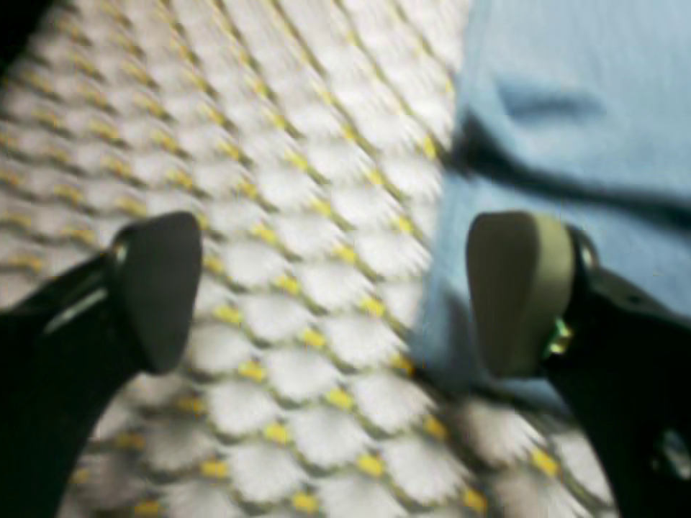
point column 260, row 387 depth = 0.17m
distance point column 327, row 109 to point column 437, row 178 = 0.07m
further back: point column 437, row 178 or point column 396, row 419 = point column 437, row 178
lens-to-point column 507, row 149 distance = 0.19m
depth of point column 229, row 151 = 0.21m
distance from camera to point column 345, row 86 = 0.21m
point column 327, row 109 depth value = 0.21m
